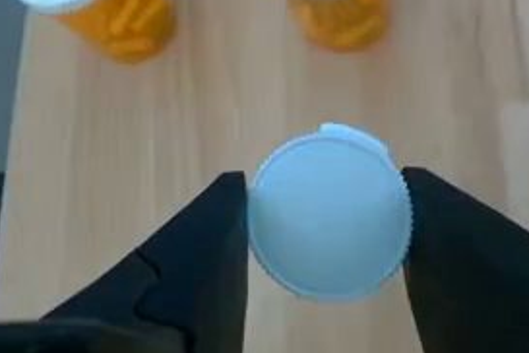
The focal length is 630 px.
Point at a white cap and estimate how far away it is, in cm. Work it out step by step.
Position in the image: (264, 227)
Edges: (330, 123), (330, 301)
Size in the image = 301 - 123 = 178 px
Physical size ≈ 2.8 cm
Depth = focal length × physical size / size in the image = 630 × 2.8 / 178 = 9.9 cm
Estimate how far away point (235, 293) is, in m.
0.088
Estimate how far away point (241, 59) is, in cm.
25.6
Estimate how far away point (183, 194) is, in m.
0.244
